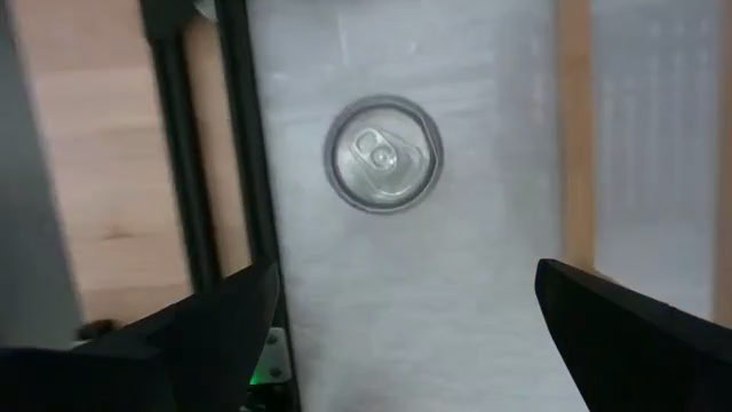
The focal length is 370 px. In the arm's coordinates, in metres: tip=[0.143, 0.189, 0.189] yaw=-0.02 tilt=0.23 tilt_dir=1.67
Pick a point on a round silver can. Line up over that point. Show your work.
Round silver can: at (382, 142)
Spot straight below the gripper: (389, 204)
Gap right in the image: about -0.006 m
Gap up in the image: about 0.051 m
Image right, in the arm's axes = (cos(yaw), sin(yaw)) = (cos(-0.02), sin(-0.02)) = (1.000, -0.020)
Image up, in the arm's axes = (-sin(yaw), cos(yaw)) = (0.020, 1.000)
Move = gap right * image right + gap up * image up = -0.006 * (1.000, -0.020) + 0.051 * (0.020, 1.000) = (-0.005, 0.051) m
Target = tip + move = (0.143, 0.189) + (-0.005, 0.051) = (0.138, 0.240) m
Distance to move = sqrt((-0.005)^2 + 0.051^2) = 0.051 m
Lined up to begin with (within 0.02 m)? 0.051 >= 0.02, so no
